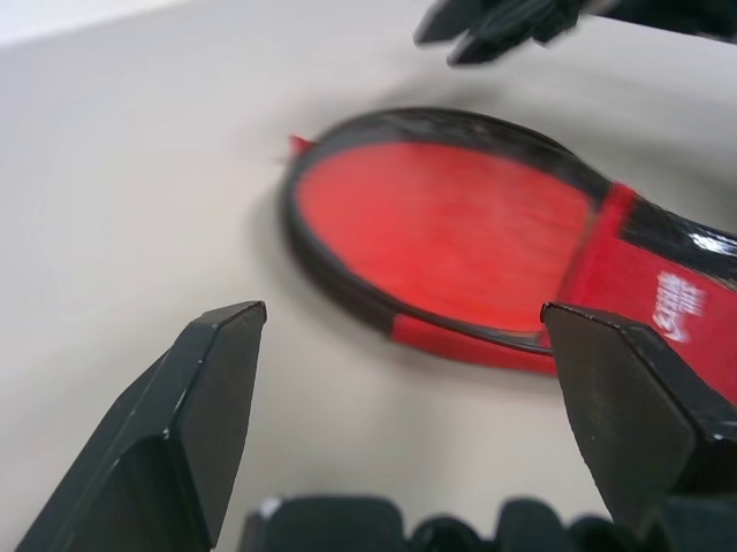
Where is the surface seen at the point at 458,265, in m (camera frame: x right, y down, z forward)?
(0.044, -0.007, 0.218)

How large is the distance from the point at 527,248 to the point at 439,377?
0.092 m

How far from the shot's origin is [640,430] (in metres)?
0.068

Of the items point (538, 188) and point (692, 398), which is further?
point (538, 188)

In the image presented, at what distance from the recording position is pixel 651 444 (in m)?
0.066

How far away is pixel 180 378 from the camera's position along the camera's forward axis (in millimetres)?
66

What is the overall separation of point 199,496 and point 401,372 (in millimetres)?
131

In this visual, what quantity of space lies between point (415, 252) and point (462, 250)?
0.085ft

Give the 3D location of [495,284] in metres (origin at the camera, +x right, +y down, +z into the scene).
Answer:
(0.060, 0.002, 0.211)

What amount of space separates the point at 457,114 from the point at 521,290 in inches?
6.35

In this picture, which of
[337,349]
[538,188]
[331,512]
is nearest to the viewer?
[331,512]

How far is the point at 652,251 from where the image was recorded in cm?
23.6

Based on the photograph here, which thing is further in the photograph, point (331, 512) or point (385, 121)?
point (385, 121)

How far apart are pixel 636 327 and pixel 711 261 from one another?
0.670 ft

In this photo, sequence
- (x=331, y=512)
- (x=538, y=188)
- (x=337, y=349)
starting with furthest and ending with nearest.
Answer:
(x=538, y=188) > (x=337, y=349) > (x=331, y=512)

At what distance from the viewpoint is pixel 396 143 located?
11.56 inches

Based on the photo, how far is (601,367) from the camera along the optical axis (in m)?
0.080

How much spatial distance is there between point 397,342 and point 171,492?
0.468 ft

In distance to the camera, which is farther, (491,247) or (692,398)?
(491,247)

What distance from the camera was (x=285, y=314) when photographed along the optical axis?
210 mm

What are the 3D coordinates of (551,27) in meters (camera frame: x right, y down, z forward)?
(0.106, -0.146, 0.258)

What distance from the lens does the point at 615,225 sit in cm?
24.8

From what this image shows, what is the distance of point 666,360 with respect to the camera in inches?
2.74
